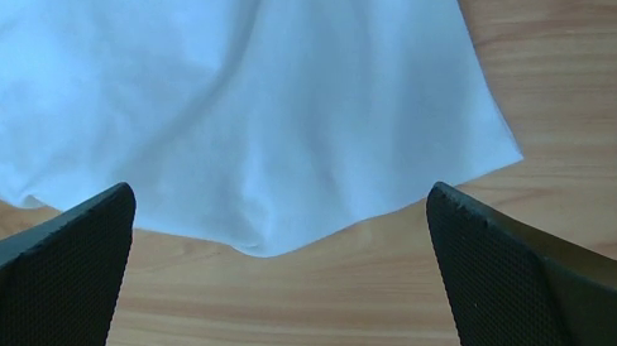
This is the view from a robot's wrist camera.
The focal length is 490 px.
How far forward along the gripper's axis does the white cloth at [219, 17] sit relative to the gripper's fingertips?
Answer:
0.089 metres.
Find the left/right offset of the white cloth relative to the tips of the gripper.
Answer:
Left 0.027 metres.
